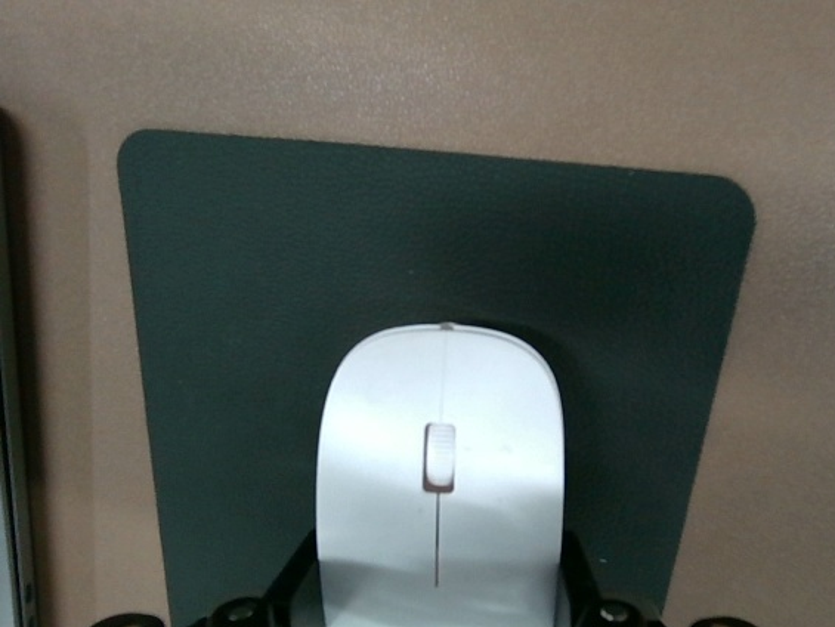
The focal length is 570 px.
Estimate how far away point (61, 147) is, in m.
0.153
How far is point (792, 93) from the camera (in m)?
0.125
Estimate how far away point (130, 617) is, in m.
0.107
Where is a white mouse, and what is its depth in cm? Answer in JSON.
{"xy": [441, 476], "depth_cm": 13.7}
